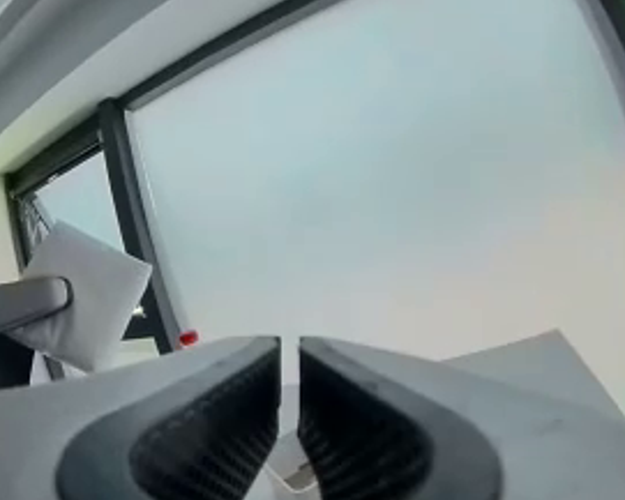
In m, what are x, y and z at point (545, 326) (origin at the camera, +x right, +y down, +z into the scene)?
(0.665, 0.246, 0.939)

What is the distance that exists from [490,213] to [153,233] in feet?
3.741

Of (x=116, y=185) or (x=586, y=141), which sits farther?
(x=116, y=185)

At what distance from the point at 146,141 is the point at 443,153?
1.086m

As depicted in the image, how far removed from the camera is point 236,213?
116.2 centimetres

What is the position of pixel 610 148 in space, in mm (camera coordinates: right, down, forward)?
(832, -230, 782)

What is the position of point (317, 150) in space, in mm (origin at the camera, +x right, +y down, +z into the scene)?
(16, -302, 1037)

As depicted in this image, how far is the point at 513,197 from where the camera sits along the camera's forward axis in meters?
0.896

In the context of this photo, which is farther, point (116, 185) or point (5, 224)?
point (5, 224)

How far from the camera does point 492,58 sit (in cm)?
82.8

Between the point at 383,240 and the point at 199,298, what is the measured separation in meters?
0.703

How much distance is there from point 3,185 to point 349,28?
73.36 inches

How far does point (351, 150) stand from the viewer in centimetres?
100.5

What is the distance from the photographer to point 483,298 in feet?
3.211

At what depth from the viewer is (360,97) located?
96.3cm

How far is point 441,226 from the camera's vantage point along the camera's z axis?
0.973m

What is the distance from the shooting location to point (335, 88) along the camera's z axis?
0.979 meters

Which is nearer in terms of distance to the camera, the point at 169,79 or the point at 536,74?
the point at 536,74

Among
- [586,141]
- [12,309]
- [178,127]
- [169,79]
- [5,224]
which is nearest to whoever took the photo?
[12,309]

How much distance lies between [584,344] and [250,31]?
140.5 centimetres

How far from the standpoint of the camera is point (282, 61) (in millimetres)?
1008

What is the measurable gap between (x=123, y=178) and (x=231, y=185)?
426 mm

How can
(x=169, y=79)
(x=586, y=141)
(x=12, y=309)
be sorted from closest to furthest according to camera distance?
(x=12, y=309) → (x=586, y=141) → (x=169, y=79)
